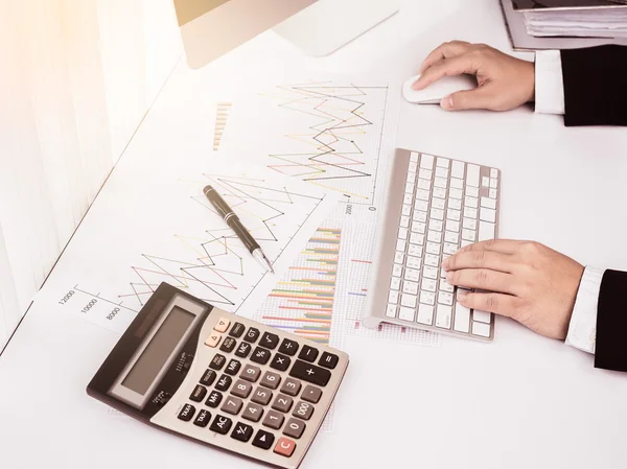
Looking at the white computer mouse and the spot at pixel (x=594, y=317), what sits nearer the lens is the spot at pixel (x=594, y=317).
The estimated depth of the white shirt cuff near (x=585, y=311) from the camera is 1.32 meters.
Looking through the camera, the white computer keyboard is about 1.40 meters away.
